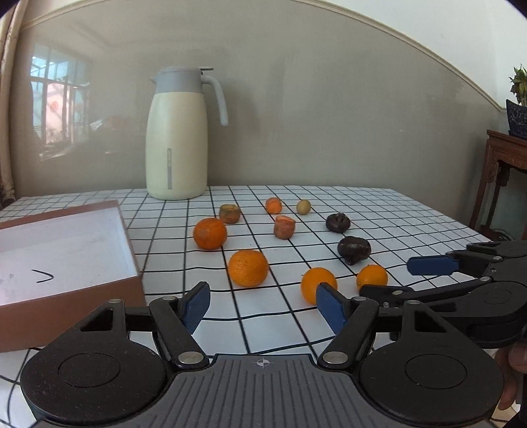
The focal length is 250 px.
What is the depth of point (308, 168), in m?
0.661
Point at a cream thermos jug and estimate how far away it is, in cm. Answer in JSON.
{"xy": [176, 126], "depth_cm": 41.6}
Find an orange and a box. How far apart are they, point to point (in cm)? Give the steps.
Orange: pixel (247, 268), depth ≈ 22.7 cm
Box: pixel (66, 260), depth ≈ 23.1 cm
Difference in the image plane ≈ 22.9 cm
Depth difference = 23.1 - 22.7 = 0.4 cm
Distance = √(difference in the image plane² + depth difference²) = √(22.9² + 0.4²) = 22.9 cm
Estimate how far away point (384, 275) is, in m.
0.228
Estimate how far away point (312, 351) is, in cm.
16.8
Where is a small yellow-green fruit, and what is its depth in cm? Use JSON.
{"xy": [304, 205], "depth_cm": 43.4}
